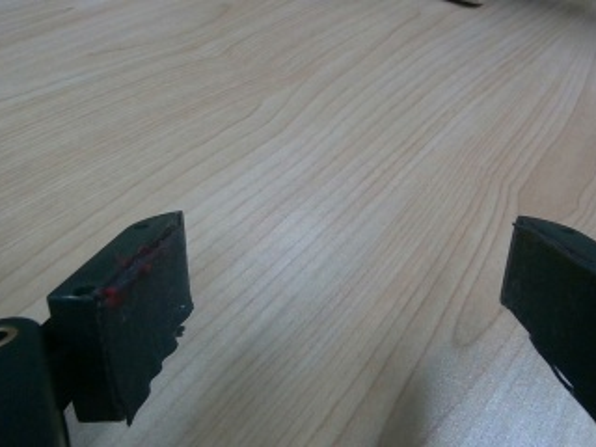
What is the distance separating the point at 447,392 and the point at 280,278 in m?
0.061

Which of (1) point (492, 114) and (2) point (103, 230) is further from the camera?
(1) point (492, 114)

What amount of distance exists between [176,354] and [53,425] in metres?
0.073

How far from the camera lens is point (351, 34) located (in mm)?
252

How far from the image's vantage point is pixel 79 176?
6.37 inches

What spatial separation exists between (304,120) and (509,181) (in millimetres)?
96

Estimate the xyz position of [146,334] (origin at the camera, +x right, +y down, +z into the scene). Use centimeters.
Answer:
(-2.8, 2.0, 7.5)

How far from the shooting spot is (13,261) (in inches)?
5.32

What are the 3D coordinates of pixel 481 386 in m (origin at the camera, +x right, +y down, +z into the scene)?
(0.053, 0.047, 0.116)

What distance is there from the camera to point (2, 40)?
0.737 ft

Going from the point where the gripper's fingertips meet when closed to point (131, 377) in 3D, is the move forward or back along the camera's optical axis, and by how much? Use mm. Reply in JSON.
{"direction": "back", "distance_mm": 43}

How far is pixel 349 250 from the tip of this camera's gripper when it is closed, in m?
0.033

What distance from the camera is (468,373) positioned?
4.64 inches

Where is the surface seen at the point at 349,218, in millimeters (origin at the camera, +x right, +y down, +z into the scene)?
(20, -2, 155)

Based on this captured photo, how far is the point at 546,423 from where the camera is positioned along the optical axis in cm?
11.0

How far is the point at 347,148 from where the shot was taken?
0.595ft

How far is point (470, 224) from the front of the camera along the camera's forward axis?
156mm

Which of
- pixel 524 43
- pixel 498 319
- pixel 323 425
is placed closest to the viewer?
pixel 323 425

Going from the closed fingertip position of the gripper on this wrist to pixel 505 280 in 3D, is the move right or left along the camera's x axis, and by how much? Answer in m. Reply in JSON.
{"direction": "right", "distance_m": 0.038}

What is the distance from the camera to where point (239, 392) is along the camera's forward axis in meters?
0.112

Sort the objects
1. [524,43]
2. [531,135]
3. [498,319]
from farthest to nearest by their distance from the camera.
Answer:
1. [524,43]
2. [531,135]
3. [498,319]

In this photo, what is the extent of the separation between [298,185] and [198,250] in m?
0.049

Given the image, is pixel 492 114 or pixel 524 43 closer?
pixel 492 114

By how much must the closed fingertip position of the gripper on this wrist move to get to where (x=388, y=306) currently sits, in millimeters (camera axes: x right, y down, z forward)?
(17, 19, 18)

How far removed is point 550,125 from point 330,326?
0.162 meters

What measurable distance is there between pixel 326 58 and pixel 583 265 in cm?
19.2

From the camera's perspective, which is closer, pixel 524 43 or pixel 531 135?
pixel 531 135
